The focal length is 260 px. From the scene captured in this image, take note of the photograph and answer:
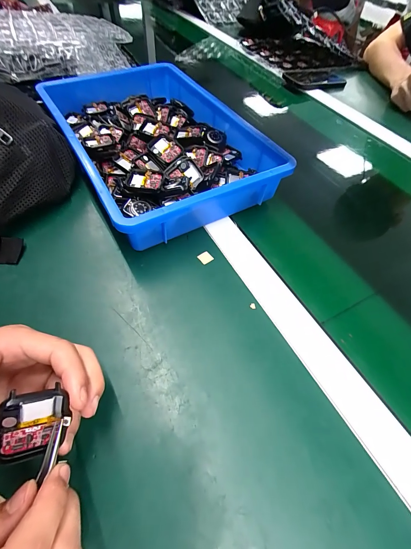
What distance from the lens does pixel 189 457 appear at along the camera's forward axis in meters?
0.213

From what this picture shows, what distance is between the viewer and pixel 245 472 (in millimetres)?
208

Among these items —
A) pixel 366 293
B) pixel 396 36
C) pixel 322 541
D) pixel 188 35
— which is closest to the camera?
pixel 322 541

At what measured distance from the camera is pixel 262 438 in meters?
0.222

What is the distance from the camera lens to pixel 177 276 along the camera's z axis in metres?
0.314

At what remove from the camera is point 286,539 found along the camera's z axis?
0.615 feet

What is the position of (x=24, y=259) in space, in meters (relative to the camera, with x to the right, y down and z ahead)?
(-0.218, -0.018, 0.314)

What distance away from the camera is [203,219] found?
0.342m

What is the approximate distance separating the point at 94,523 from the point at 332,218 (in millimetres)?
1024

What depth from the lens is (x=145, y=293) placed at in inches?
11.75

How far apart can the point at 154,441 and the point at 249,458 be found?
0.080m

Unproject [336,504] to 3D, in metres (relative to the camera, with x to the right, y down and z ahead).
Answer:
(0.100, 0.176, 0.199)

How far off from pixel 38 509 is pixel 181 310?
18.4 cm

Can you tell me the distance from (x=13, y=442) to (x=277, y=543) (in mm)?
192

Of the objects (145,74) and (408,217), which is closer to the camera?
(145,74)

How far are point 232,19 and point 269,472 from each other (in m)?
1.248

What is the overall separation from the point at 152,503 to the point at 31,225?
32.2cm

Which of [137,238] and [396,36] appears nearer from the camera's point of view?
[137,238]

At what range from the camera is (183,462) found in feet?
0.692

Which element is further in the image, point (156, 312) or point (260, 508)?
point (156, 312)

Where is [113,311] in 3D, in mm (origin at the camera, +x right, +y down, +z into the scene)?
(-98, 40, 279)

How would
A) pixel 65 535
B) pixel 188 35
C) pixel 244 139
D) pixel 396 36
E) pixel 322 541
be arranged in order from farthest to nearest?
pixel 188 35, pixel 396 36, pixel 244 139, pixel 322 541, pixel 65 535

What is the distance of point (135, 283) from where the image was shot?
0.304m
